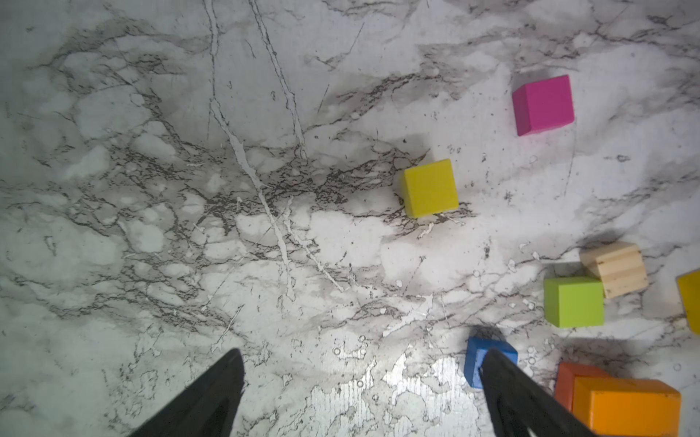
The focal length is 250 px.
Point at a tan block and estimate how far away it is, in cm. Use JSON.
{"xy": [613, 263], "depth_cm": 17.0}
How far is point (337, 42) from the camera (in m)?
0.182
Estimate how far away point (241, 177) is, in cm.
19.1
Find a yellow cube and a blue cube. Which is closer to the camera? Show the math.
Yellow cube: at (428, 188), depth ≈ 15.7 cm
Blue cube: at (477, 345), depth ≈ 17.9 cm
Depths: 15.7 < 17.9
Closer: yellow cube
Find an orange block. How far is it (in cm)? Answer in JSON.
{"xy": [621, 407], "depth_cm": 16.1}
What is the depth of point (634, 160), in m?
0.179
